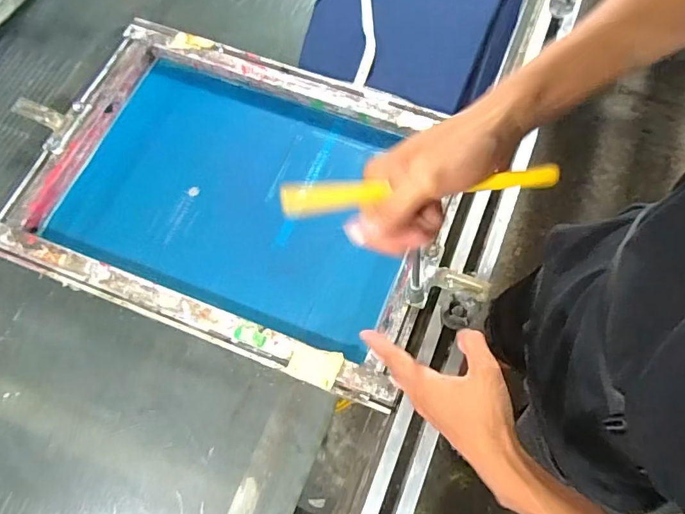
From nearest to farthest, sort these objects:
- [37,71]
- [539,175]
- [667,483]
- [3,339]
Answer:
[539,175] < [667,483] < [3,339] < [37,71]

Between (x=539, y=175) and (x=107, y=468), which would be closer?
(x=539, y=175)

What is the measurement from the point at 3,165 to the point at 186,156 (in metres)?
0.264

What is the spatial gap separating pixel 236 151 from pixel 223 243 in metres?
0.136

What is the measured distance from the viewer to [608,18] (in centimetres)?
31.8

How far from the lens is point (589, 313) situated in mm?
458

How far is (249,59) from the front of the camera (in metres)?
0.718

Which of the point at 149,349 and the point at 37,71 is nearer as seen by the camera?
the point at 149,349

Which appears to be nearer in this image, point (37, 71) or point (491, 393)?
point (491, 393)

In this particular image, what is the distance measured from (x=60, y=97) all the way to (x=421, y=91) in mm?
589

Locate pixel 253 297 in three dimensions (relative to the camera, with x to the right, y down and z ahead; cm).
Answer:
(-11.1, 5.1, 62.8)

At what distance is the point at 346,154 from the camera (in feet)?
2.205

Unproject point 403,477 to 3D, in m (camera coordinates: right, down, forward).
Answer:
(0.067, 0.238, 0.526)

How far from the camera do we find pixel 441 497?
127.5cm

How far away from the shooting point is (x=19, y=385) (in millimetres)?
618

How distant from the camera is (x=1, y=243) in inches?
25.85

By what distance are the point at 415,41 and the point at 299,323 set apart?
0.583 meters

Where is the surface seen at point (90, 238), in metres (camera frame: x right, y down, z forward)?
(-0.325, -0.025, 0.665)

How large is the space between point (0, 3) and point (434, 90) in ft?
2.298

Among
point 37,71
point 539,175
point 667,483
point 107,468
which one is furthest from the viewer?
point 37,71

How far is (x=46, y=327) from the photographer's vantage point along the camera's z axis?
0.637m

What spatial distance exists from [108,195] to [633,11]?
2.088 feet

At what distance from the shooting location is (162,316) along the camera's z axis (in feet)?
1.982
